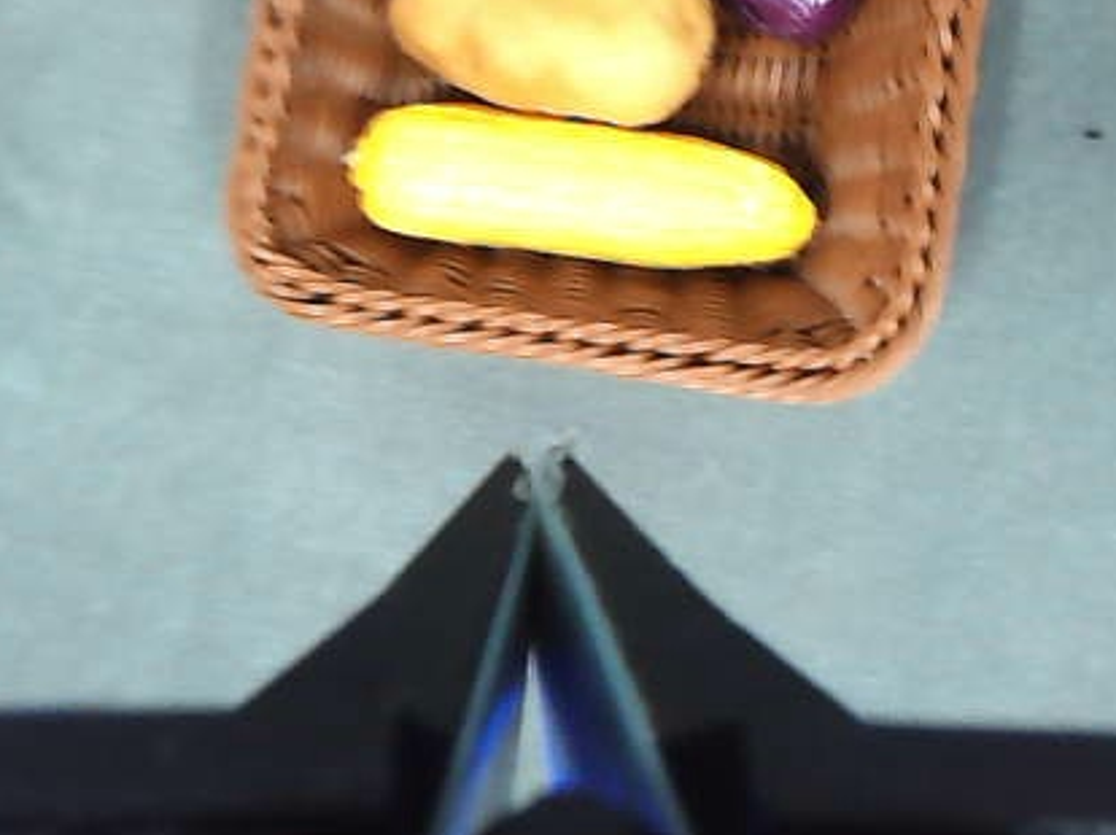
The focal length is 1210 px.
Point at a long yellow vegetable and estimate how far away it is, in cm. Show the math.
Position in the image: (473, 176)
Opposite edges: (351, 158), (816, 223)
Size in the image = √((816 − 351)² + (223 − 158)²) = 470 px
Actual size ≈ 13.2 cm
Distance = focal length × actual size / size in the image = 1210 × 13.2 / 470 = 34.0 cm
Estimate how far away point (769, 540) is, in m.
0.374
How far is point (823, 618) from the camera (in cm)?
37.0
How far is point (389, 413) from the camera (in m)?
0.387
